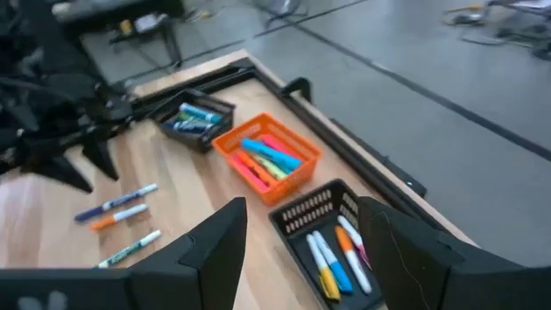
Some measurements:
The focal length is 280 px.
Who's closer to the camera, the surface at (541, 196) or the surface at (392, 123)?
The surface at (541, 196)

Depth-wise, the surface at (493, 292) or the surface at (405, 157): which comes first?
The surface at (493, 292)

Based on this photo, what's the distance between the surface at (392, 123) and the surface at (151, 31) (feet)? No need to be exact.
10 ft

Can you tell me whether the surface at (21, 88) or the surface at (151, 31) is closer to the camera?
The surface at (21, 88)

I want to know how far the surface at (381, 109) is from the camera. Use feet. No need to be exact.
6 ft

